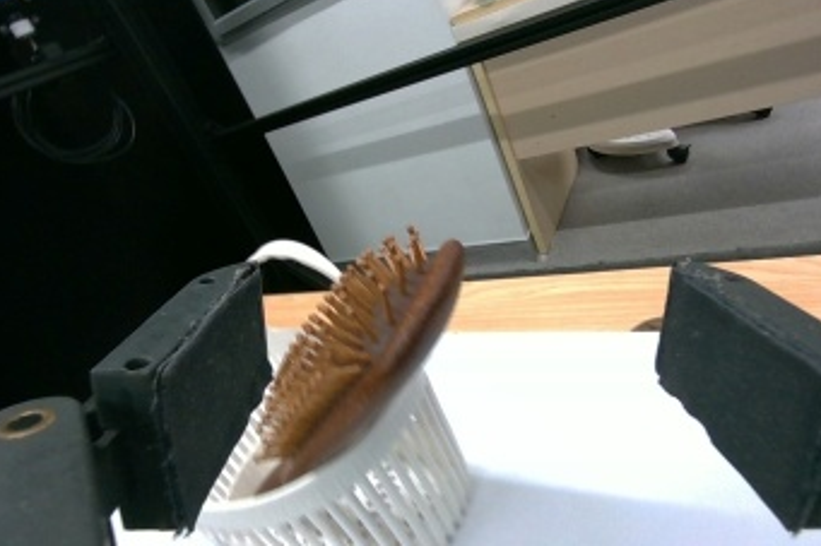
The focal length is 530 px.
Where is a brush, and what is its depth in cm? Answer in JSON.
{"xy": [359, 347], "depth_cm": 17.6}
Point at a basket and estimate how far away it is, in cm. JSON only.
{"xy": [386, 496], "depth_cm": 23.0}
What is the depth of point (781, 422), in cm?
6.8
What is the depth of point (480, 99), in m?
1.380
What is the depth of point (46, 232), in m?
1.281
